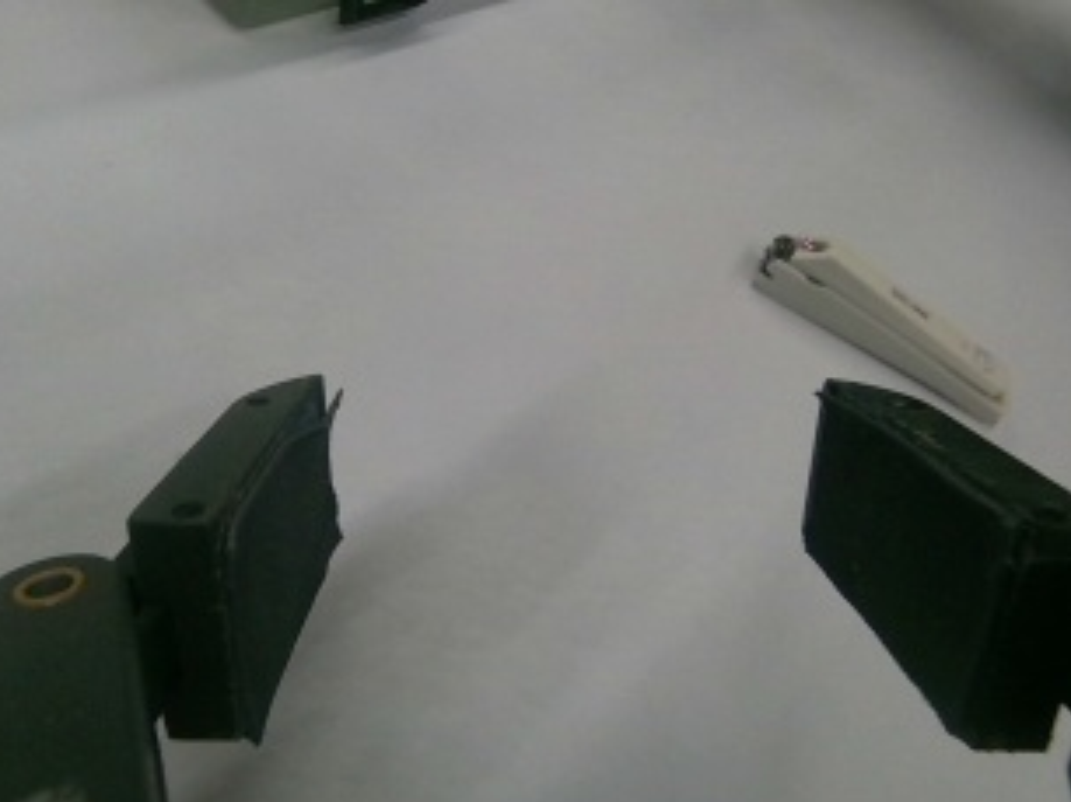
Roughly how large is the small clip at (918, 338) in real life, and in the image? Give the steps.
Real size ~ 6.8 cm
Opposite edges: (768, 249), (1006, 390)
Size in the image = sqrt((1006 - 768)**2 + (390 - 249)**2) = 277 px
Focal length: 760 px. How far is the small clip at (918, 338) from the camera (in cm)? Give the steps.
Depth = focal length * real size / size in the image = 760 * 6.8 / 277 = 18.7 cm
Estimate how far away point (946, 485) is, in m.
0.076
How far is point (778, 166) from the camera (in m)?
0.218
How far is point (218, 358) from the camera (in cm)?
13.4
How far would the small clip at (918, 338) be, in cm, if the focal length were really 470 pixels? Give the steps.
Depth = focal length * real size / size in the image = 470 * 6.8 / 277 = 11.5 cm
